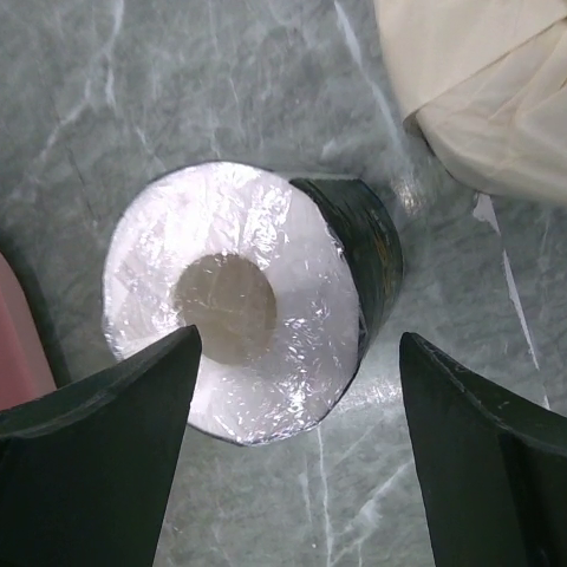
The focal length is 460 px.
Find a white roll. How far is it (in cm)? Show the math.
Position in the image: (225, 251)
Edges: (134, 203), (339, 394)
Size in pixels = sqrt((339 - 134)**2 + (394 - 203)**2) = 280 px
Actual size ~ 9.7 cm
Depth = focal length * actual size / size in pixels = 460 * 9.7 / 280 = 15.9 cm
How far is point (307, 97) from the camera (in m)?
0.239
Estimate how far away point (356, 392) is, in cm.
26.4
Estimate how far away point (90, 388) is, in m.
0.095
